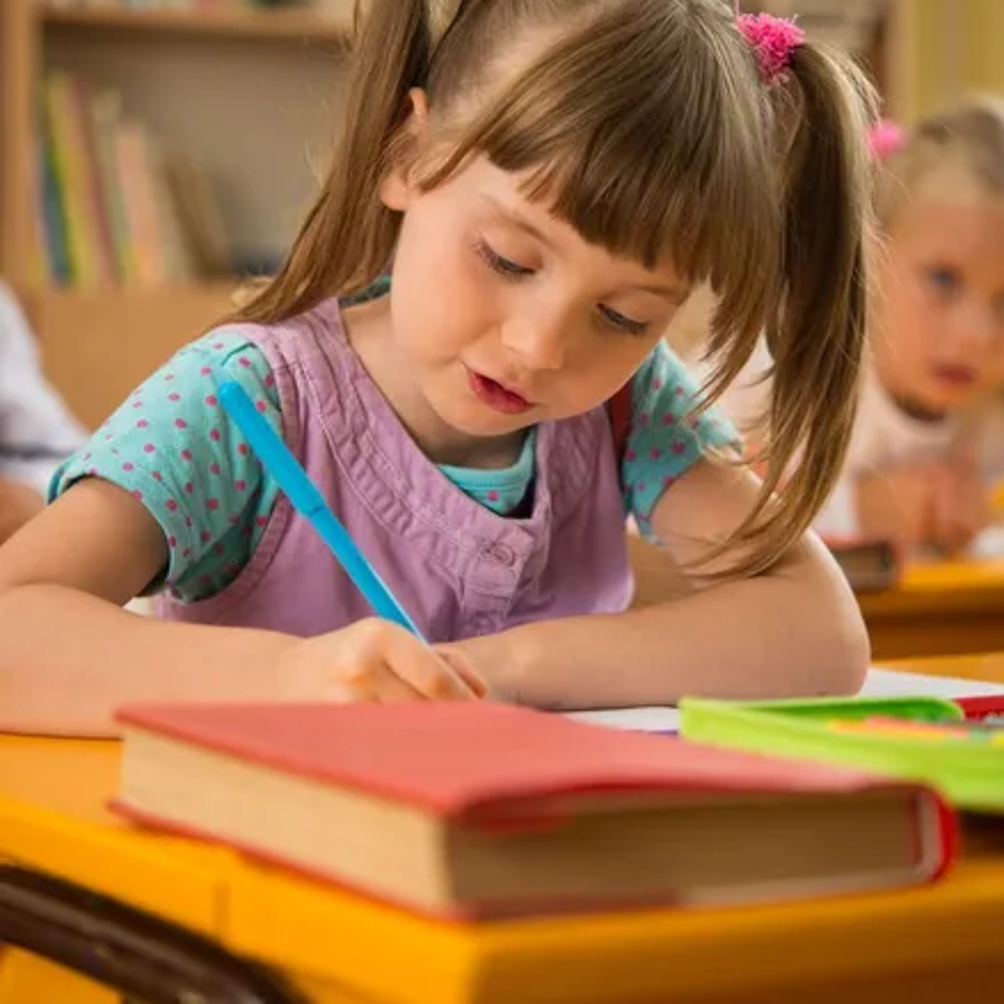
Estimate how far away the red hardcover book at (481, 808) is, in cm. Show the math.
Endpoints: (121, 808), (947, 808)
True size ≈ 23.5 cm
Size in pixels = 947 - 121 = 826 px
Focal length ≈ 3470 px
Depth = focal length · true size / size in pixels = 3470 · 23.5 / 826 = 98.7 cm
